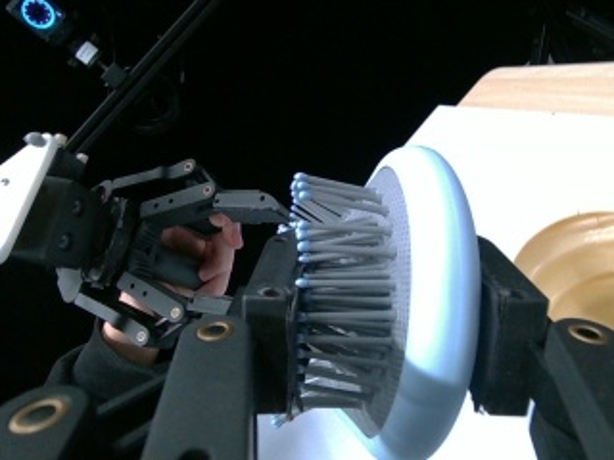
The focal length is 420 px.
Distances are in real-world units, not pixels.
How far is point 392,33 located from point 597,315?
1090 mm

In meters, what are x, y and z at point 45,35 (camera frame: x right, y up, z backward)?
(-0.521, 0.389, -0.861)

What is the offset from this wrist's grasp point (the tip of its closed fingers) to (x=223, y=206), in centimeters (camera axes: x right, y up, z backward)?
(-6.0, 1.9, -11.6)

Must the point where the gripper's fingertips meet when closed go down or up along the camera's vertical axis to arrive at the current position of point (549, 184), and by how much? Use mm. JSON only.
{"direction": "up", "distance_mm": 49}

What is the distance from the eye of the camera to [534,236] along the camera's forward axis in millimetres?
249

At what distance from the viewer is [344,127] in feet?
3.904

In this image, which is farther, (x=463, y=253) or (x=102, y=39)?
(x=102, y=39)

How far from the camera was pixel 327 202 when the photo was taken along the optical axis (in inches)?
4.24

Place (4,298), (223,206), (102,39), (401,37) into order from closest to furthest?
1. (223,206)
2. (102,39)
3. (4,298)
4. (401,37)

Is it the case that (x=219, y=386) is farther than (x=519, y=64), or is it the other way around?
(x=519, y=64)

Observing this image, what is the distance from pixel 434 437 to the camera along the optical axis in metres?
0.077

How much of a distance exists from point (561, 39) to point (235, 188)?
1.084m

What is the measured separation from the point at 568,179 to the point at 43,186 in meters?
0.400

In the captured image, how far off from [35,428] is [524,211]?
40.4cm

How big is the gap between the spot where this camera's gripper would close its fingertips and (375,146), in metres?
1.175

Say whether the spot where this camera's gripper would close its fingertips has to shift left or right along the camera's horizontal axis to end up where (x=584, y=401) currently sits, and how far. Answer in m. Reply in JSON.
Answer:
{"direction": "right", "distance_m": 0.021}

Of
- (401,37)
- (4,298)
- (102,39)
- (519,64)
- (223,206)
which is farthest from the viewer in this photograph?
(519,64)

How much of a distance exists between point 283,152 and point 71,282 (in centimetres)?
93.7

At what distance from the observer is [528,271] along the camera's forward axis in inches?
10.07

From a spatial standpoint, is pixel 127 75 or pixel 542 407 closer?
pixel 542 407

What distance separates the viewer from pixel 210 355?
0.064 metres

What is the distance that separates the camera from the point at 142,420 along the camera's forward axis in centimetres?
6.7

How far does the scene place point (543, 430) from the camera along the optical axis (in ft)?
0.217

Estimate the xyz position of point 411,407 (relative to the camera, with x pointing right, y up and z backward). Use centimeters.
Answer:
(1.9, -3.3, -7.5)

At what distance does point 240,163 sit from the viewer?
1.114 metres

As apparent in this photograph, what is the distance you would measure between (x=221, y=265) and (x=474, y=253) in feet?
0.755

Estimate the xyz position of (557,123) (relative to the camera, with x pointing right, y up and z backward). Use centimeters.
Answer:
(26.0, 11.1, -41.5)
